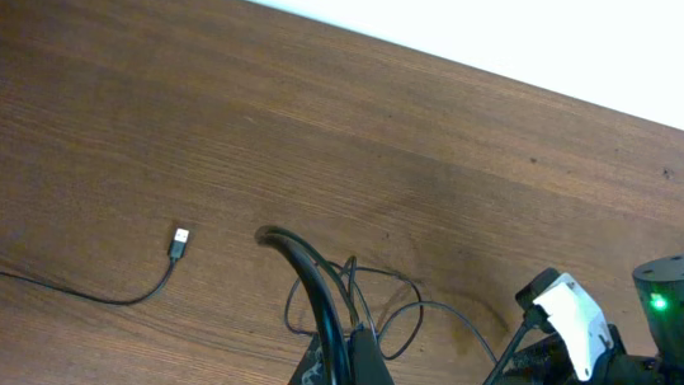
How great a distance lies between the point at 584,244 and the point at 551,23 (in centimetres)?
26.3

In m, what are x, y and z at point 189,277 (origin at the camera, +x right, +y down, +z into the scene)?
(-0.157, 0.088, 0.425)

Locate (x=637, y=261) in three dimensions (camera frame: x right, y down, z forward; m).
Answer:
(0.365, 0.085, 0.494)

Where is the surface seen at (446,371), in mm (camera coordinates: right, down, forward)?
(110, 189, 426)

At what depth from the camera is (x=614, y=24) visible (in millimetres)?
447

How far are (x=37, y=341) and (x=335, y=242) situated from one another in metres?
0.303

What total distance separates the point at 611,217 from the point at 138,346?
0.561 m

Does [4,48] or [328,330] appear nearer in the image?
[328,330]

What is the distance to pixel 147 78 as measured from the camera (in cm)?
49.0

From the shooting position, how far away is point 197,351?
1.327ft

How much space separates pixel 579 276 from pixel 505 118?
8.45 inches

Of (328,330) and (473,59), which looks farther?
(473,59)

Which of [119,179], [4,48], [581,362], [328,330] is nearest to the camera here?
[328,330]

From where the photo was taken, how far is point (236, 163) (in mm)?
471

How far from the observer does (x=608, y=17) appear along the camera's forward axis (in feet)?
1.444

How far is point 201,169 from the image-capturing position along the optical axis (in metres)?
0.463

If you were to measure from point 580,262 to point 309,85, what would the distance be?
0.393m

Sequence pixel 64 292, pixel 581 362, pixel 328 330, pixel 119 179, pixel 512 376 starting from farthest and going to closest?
1. pixel 119 179
2. pixel 64 292
3. pixel 512 376
4. pixel 581 362
5. pixel 328 330

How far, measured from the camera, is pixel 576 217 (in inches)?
19.75

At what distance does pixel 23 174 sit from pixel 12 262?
0.304 ft

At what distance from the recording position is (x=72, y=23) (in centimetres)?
50.1

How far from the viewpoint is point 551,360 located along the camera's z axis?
32.1cm

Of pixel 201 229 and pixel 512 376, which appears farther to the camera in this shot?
pixel 201 229
